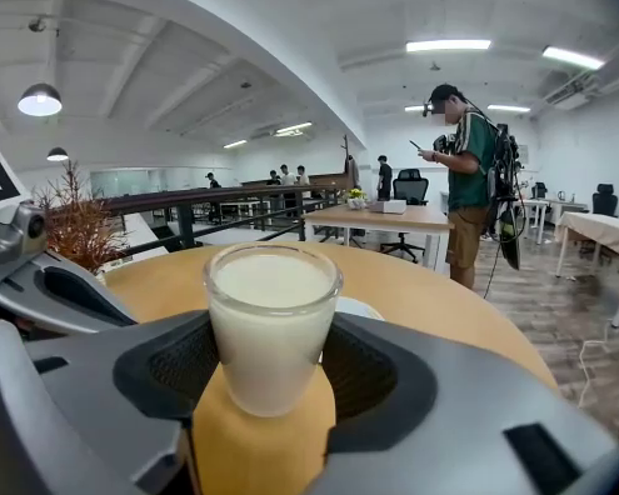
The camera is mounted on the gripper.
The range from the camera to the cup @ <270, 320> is 66 millimeters.
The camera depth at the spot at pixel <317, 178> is 6771 millimeters.
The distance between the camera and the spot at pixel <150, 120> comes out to 3816 millimeters.
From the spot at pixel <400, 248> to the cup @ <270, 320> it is 2841 millimeters.
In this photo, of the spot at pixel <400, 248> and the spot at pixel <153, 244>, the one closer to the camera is the spot at pixel <153, 244>.
